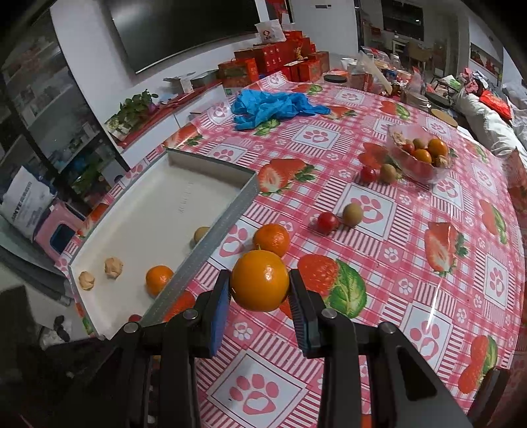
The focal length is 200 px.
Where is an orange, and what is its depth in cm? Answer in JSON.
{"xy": [259, 280], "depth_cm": 9.9}
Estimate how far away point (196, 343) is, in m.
0.066
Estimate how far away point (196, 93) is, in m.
1.444
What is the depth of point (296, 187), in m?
0.268
